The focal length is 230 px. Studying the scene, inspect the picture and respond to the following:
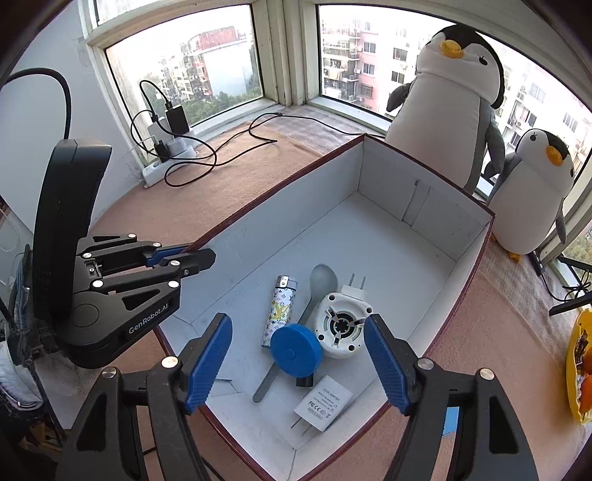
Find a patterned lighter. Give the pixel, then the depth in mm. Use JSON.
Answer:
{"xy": [278, 315], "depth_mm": 234}

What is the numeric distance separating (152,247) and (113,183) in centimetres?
36.1

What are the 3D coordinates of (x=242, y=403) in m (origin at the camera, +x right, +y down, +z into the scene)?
(-0.050, 0.134, 0.174)

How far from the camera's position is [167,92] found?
36.4 cm

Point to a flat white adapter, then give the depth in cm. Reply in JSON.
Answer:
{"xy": [322, 401], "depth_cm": 17.5}

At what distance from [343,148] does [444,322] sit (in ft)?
0.68

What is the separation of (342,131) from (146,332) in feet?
1.65

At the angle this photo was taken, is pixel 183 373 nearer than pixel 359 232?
Yes

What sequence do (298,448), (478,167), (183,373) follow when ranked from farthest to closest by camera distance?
(478,167) > (298,448) > (183,373)

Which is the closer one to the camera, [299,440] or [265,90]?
[299,440]

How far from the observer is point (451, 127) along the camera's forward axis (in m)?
0.23

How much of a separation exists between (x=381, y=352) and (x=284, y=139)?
453 millimetres

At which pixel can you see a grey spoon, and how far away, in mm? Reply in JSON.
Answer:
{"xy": [323, 279], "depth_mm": 262}

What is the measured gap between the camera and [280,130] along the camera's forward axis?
45.9 cm

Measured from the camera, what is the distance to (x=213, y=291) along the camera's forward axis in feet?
0.77

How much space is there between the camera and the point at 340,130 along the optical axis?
0.45m

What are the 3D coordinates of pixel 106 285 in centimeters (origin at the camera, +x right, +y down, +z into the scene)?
(-11.2, 1.7, 9.9)

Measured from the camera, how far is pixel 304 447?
6.36 inches

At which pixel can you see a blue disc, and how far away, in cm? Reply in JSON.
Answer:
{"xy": [295, 350], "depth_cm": 18.2}

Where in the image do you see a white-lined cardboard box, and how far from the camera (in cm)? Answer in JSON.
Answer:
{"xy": [259, 202], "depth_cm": 20.2}

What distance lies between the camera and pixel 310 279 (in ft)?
0.86

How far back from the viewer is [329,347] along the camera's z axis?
0.600 ft
